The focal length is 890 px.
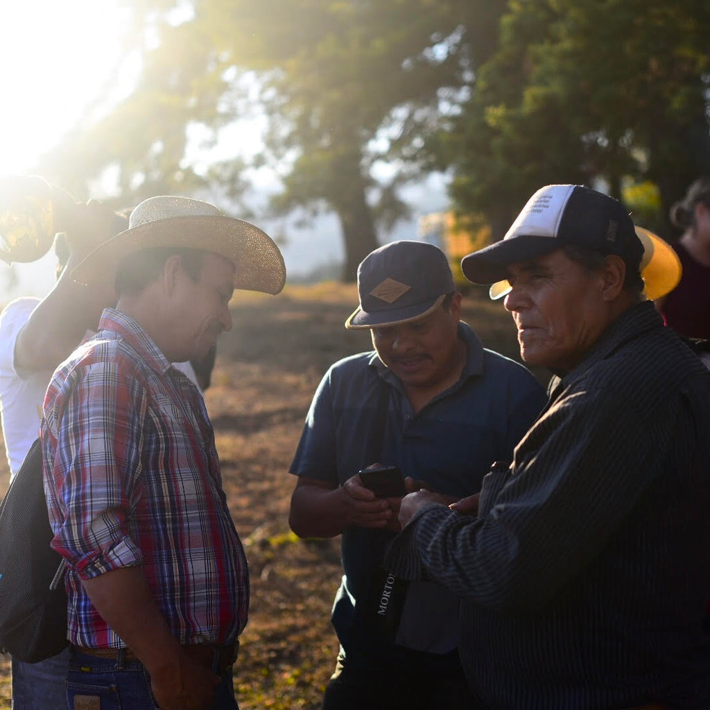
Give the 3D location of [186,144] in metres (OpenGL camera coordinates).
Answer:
(-3.48, 4.35, -18.36)

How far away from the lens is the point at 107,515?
2.13 meters

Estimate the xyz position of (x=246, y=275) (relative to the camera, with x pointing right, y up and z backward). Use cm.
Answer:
(-36, 26, -292)

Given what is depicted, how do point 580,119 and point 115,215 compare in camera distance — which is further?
point 580,119

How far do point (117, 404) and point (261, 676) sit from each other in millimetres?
2997

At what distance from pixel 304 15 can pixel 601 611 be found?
40.3 feet

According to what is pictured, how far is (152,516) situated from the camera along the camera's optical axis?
89.7 inches

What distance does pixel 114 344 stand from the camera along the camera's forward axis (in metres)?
2.27

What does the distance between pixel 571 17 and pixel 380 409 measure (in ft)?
22.5

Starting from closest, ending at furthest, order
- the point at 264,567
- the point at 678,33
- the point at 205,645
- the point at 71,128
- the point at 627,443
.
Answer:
1. the point at 627,443
2. the point at 205,645
3. the point at 264,567
4. the point at 678,33
5. the point at 71,128

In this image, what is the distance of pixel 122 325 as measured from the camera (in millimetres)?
2361

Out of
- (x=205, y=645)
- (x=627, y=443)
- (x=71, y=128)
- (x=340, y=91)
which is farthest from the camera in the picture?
(x=71, y=128)

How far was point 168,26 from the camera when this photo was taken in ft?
58.5

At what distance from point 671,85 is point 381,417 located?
756cm

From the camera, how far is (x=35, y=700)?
2604mm

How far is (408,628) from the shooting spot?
9.48 ft

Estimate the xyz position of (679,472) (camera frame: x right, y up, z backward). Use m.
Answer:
(0.70, -0.25, -1.93)

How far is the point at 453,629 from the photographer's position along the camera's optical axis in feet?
9.42

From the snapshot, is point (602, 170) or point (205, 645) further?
point (602, 170)

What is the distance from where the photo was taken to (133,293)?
2428 mm

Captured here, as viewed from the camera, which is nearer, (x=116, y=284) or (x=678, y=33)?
(x=116, y=284)

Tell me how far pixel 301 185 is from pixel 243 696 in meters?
11.0

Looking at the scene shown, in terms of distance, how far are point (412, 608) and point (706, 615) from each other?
953 millimetres
